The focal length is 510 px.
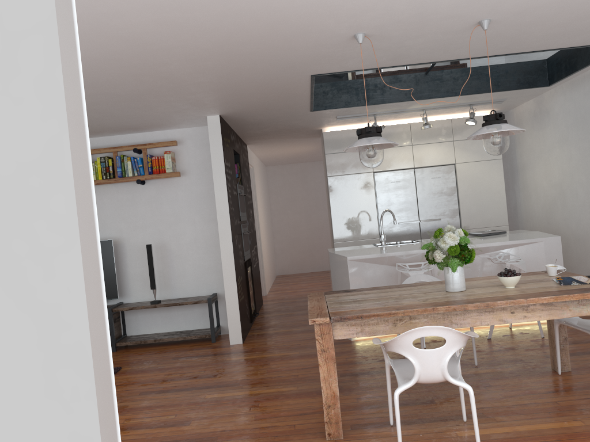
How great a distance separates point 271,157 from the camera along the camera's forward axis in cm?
997

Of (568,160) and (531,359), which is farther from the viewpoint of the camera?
(568,160)

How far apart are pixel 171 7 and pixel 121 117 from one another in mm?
2707

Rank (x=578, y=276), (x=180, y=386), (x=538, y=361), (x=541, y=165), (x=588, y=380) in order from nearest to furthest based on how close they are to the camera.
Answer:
(x=578, y=276) < (x=588, y=380) < (x=538, y=361) < (x=180, y=386) < (x=541, y=165)

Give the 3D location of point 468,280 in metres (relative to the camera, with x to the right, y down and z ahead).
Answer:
(1.28, 0.44, 3.78)

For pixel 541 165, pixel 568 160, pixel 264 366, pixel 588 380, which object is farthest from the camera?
pixel 541 165

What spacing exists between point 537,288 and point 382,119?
410 cm

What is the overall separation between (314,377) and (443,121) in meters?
4.29

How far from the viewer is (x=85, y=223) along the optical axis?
1151 millimetres

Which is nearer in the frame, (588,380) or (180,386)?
(588,380)

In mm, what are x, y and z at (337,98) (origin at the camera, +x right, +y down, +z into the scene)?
(481, -1397, 5803)

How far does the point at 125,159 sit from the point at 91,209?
5047 millimetres

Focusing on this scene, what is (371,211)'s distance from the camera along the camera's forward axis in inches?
277

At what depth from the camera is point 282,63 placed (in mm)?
3887

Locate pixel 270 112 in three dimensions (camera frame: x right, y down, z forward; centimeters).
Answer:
(-27, -121, 568)

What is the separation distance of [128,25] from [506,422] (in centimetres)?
318

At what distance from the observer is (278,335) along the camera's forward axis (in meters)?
5.79

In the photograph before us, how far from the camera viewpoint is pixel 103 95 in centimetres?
429

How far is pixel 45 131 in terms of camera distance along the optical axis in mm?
1114

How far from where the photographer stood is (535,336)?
15.5 ft

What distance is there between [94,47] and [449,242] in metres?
2.56

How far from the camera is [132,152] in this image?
20.1 ft

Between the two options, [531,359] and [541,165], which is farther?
[541,165]
